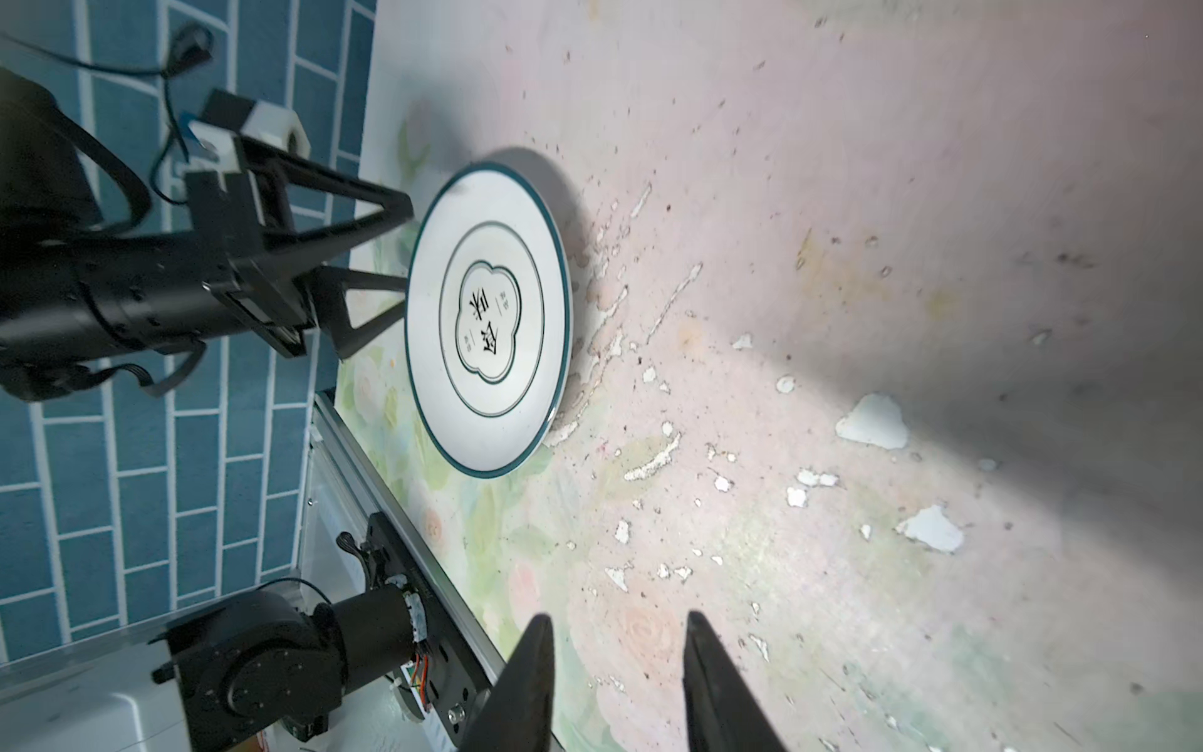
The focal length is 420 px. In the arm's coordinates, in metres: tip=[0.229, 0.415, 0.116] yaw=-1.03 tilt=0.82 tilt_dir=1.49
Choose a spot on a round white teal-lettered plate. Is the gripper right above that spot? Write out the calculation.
Round white teal-lettered plate: pixel (486, 301)
Going straight down, the gripper lands at: (770, 518)
Gap right in the picture ≈ -0.182 m
Gap up in the picture ≈ 0.097 m
Picture right, in the arm's axes = (cos(yaw), sin(yaw)) = (cos(-1.03), sin(-1.03)) = (0.515, -0.857)
Picture up, in the arm's axes = (-sin(yaw), cos(yaw)) = (0.857, 0.515)
Move = gap right · picture right + gap up · picture up = -0.182 · (0.515, -0.857) + 0.097 · (0.857, 0.515) = (-0.011, 0.206) m
Goal = tip + move = (0.229, 0.415) + (-0.011, 0.206) = (0.218, 0.621) m
Distance to move = √((-0.011)² + 0.206²) = 0.206 m
Lined up (within 0.02 m)? 0.206 ≥ 0.02, so no
